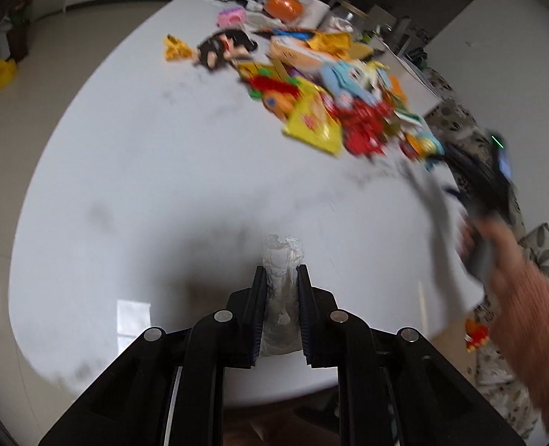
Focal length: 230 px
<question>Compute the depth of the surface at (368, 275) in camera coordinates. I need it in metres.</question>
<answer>about 0.23 m</answer>
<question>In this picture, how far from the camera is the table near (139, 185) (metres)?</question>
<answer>about 0.17 m</answer>
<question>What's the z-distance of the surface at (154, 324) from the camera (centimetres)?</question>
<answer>about 14 cm</answer>
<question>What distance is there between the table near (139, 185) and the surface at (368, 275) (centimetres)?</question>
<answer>about 24 cm</answer>
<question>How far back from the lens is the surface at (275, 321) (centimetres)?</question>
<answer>about 11 cm</answer>
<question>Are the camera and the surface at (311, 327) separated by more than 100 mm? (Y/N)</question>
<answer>N</answer>
